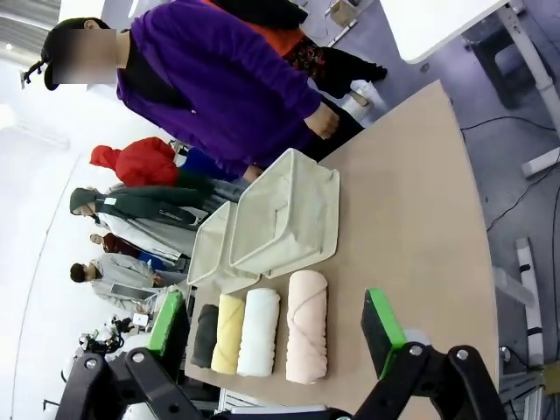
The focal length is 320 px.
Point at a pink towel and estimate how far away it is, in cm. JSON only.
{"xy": [306, 363], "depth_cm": 52.6}
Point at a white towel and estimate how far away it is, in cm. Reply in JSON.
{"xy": [255, 362], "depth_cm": 66.5}
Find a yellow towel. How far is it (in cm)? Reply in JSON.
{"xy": [232, 306], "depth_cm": 85.6}
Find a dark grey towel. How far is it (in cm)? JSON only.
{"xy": [206, 332], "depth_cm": 96.2}
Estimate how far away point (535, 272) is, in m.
0.879
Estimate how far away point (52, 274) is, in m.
4.294
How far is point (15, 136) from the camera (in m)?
4.387
